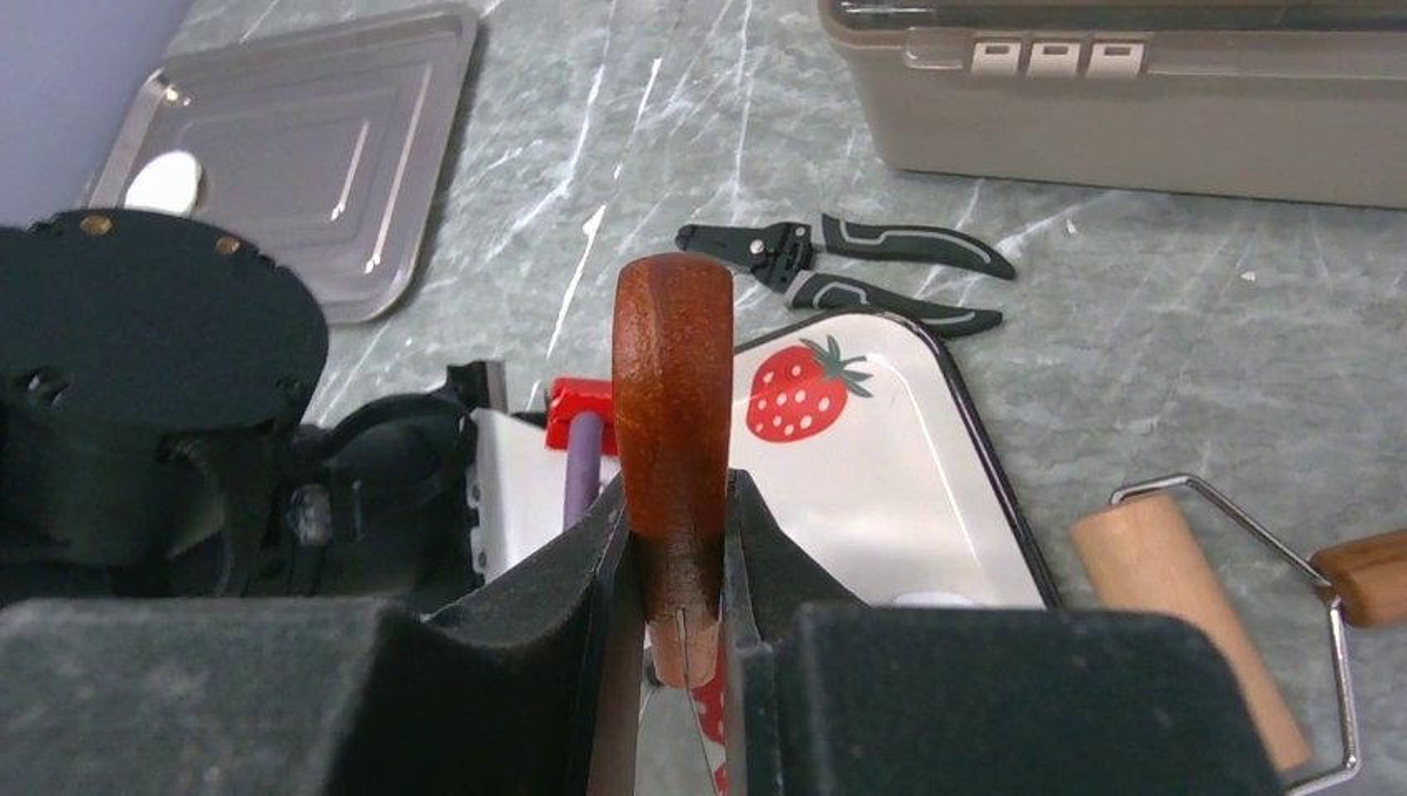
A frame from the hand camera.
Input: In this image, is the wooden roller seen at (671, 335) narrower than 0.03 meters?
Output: Yep
